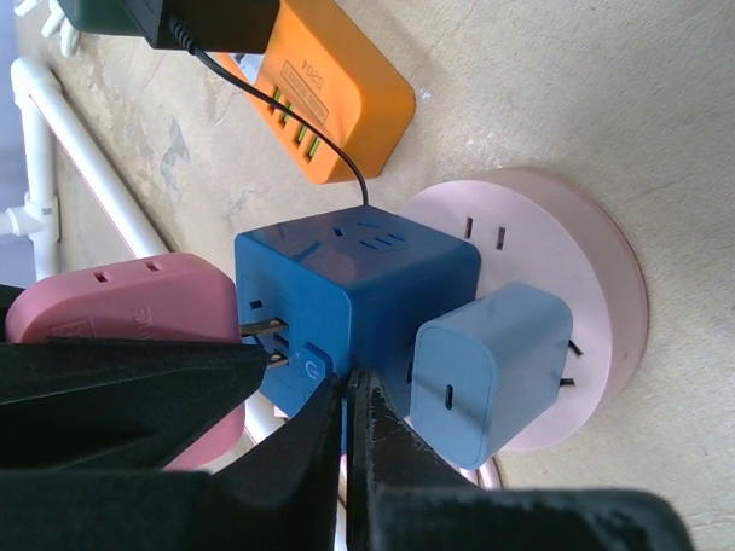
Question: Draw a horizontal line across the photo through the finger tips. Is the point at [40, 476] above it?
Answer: No

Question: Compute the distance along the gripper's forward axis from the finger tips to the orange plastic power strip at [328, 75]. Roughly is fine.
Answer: ~12 centimeters

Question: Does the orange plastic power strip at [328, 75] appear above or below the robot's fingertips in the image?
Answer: Above

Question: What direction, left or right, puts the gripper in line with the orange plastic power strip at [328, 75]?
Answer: Left

